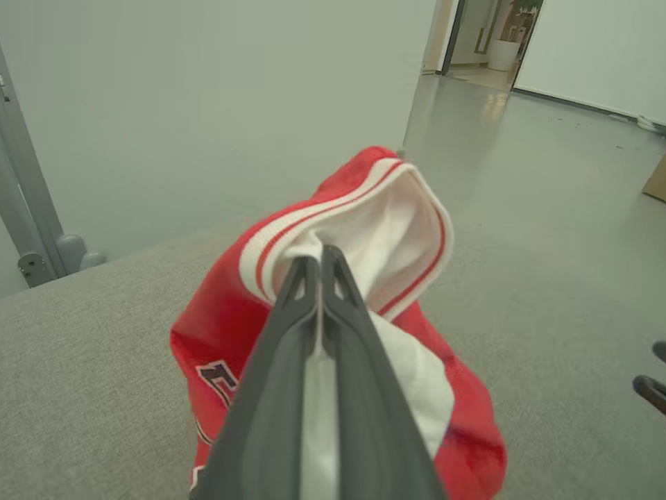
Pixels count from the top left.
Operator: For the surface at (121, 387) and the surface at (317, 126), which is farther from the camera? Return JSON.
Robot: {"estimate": "surface at (317, 126)"}
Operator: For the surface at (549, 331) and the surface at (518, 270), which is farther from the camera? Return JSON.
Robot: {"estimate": "surface at (518, 270)"}
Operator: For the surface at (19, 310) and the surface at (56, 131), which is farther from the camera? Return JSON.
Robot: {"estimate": "surface at (56, 131)"}
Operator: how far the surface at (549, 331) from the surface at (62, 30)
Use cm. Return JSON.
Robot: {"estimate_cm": 71.0}
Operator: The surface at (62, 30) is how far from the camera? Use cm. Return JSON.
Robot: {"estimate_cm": 41.3}
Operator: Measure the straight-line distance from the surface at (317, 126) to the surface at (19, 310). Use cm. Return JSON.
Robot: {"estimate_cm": 71.7}
